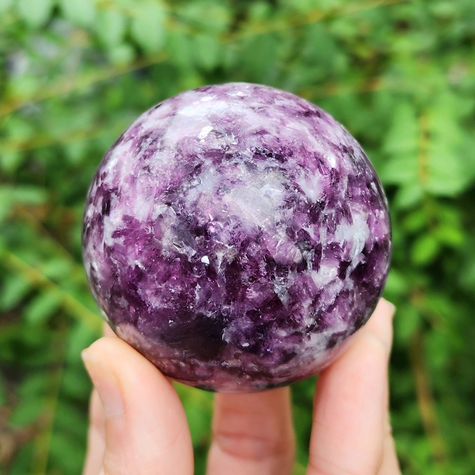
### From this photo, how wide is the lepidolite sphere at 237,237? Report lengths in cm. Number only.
6.2

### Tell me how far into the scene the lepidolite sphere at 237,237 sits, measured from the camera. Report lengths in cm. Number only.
14.5

